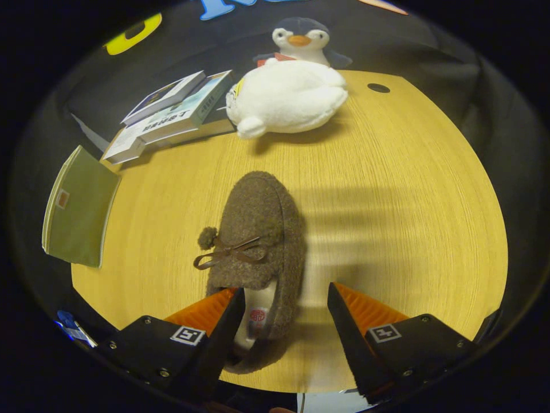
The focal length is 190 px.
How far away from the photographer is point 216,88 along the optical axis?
31.1cm

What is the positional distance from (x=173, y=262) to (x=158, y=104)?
0.391m

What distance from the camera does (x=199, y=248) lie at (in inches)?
9.52

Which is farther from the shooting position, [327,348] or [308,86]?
[308,86]

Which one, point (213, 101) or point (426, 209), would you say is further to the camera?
point (213, 101)

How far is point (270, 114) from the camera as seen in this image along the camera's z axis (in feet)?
0.725

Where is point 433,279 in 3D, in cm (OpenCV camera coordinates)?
(20.0, 10.5, 15.8)

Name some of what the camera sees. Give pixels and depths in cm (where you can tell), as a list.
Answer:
- green notebook [78,215]
- plush penguin [302,52]
- brown fuzzy shoe [259,229]: 16.1 cm
- wooden table [402,189]: 21.8 cm

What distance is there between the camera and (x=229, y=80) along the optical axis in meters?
0.343

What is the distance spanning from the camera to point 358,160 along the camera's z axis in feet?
0.822

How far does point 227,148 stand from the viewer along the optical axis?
310mm

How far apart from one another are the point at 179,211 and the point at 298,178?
195 mm

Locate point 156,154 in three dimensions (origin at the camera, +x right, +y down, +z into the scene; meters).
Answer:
(-0.280, -0.141, 0.362)

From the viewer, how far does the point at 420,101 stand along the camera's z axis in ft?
0.985

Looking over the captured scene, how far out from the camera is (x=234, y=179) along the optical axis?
0.910ft

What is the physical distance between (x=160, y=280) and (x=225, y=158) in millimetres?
252

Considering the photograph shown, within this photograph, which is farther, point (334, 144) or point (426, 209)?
point (334, 144)

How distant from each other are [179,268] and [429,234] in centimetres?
35.3
